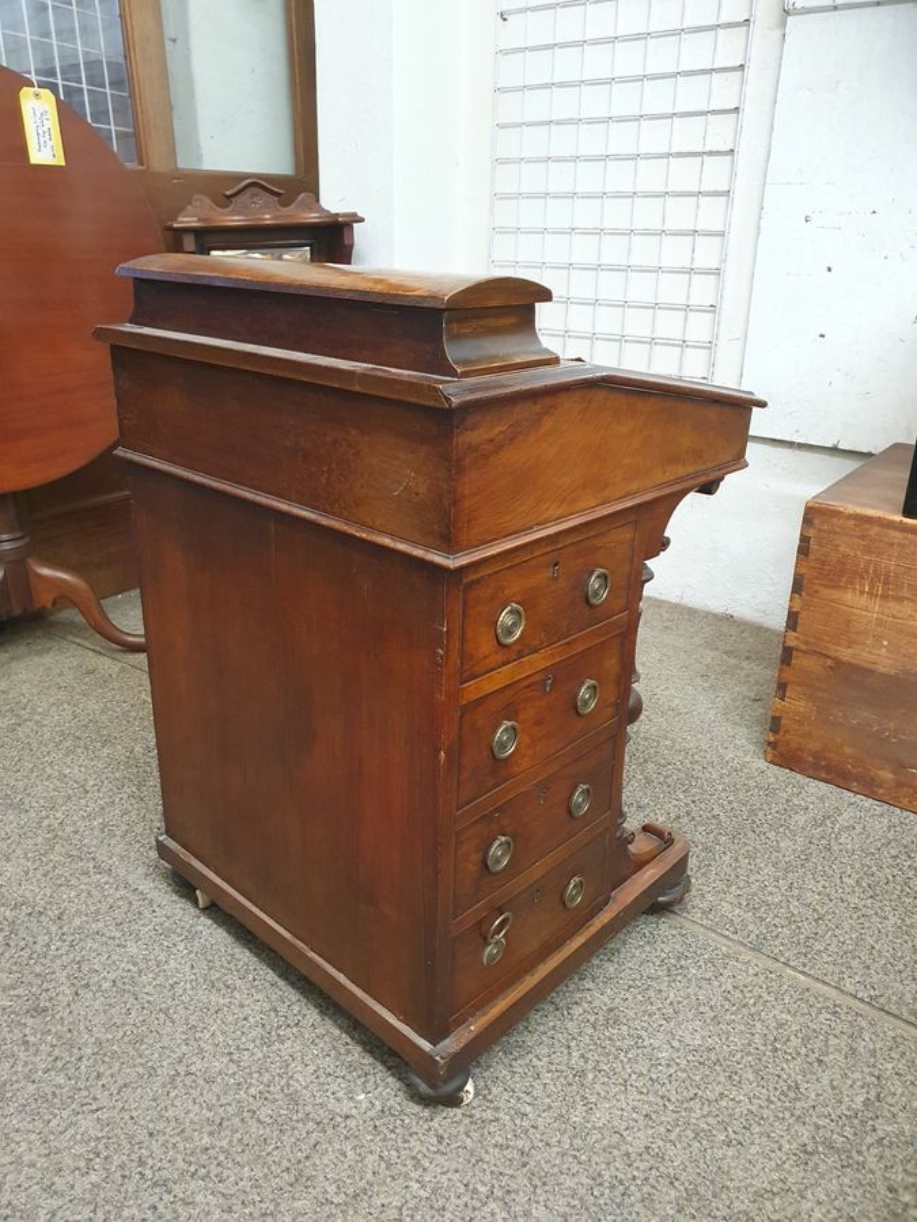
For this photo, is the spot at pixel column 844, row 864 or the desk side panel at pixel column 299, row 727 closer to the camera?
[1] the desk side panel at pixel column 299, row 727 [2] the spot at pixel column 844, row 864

[1] the desk side panel at pixel column 299, row 727

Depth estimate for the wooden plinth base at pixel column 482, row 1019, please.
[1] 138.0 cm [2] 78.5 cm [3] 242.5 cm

[1] 138.0 cm

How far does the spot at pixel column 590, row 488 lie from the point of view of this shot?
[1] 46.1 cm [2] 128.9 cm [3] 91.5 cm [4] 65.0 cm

[2] 128.9 cm

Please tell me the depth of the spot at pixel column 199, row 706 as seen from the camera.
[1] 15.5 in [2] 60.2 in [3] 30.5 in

[2] 60.2 in

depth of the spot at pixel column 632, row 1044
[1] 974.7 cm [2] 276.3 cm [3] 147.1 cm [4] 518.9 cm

[3] 147.1 cm

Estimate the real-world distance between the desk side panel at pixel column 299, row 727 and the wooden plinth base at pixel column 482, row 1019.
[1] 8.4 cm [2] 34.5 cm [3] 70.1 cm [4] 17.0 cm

[2] 34.5 cm

